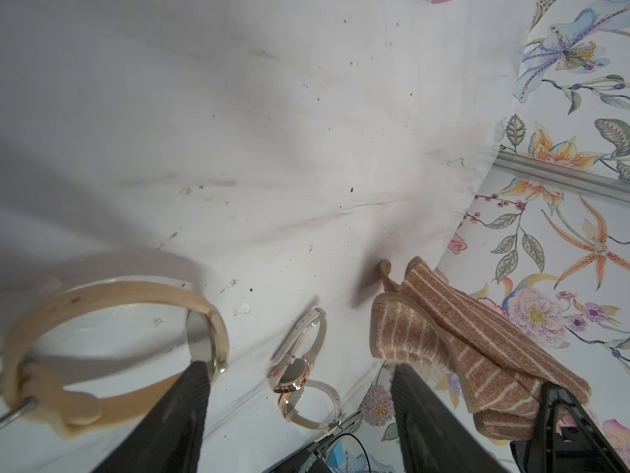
With sorted(objs, key=lambda o: -o.x), would the cloth near 433,327 appear after or before a detection at the image's centre column? Format: JSON
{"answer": "before"}
Should a planner that only sees the left half of the picture be able to grasp the strap near 76,412? Format: JSON
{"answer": "yes"}
In a 1x2 grid whose cells are indexed by increasing x, which cell contains the strap near 76,412, column 0 or column 1? Format: JSON
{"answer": "column 0"}
